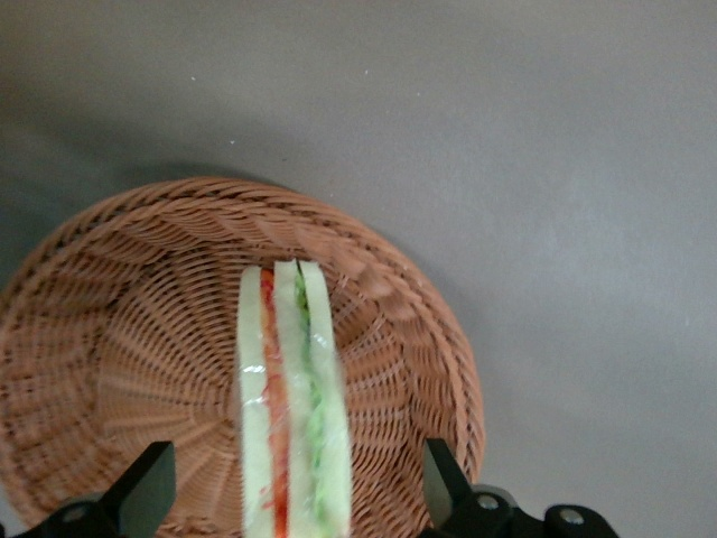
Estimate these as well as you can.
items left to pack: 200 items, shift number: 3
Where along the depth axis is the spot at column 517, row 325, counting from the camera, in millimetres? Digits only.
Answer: 283
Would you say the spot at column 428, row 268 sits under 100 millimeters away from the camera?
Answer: No
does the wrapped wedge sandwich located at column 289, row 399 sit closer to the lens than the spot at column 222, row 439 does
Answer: Yes
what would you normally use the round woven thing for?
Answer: holding or serving food and small items
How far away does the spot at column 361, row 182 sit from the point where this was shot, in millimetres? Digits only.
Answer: 267
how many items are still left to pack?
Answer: 200 items
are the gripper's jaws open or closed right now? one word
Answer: open
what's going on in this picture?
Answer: a wrapped sandwich with red and green fillings sits in a round brown wicker basket on a plain grey surface, with black gripper fingers at the bottom edge.
